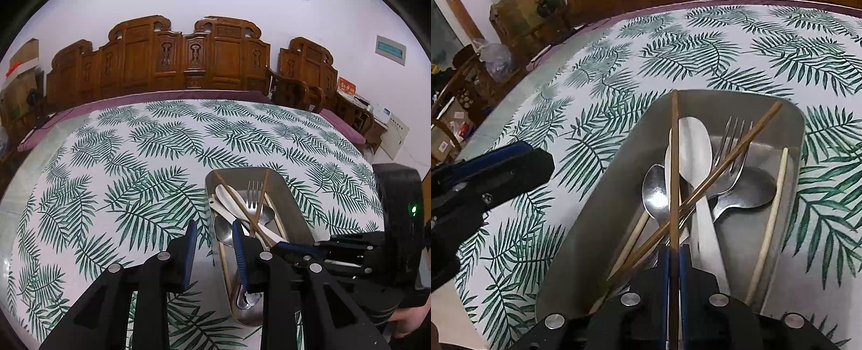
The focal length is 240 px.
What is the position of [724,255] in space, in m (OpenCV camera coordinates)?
(0.053, 0.055, 0.154)

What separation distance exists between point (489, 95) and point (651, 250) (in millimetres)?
1440

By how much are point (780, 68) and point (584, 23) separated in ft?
5.784

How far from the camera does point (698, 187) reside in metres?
0.168

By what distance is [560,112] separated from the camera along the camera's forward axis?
397mm

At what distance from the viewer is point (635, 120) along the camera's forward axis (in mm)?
290

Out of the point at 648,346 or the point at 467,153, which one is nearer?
the point at 648,346

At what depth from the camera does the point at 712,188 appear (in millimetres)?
165

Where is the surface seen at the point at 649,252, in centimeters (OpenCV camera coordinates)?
(0.2, 5.6, 17.0)

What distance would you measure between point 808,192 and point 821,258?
0.054 m

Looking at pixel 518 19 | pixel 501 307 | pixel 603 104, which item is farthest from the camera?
pixel 518 19

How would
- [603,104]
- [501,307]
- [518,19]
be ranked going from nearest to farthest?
1. [501,307]
2. [603,104]
3. [518,19]

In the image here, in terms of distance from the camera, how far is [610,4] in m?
1.324

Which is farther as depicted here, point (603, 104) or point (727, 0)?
point (727, 0)

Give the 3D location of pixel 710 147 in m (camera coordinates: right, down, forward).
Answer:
(0.048, -0.021, 0.180)

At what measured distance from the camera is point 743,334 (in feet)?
0.184

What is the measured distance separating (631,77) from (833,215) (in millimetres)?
337

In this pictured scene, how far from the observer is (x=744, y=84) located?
0.852ft

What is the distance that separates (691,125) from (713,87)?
0.114m

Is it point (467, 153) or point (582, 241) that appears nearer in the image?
point (582, 241)

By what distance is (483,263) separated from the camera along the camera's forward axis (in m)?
0.249

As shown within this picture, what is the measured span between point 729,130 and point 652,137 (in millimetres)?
68

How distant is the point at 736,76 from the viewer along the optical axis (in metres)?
0.276
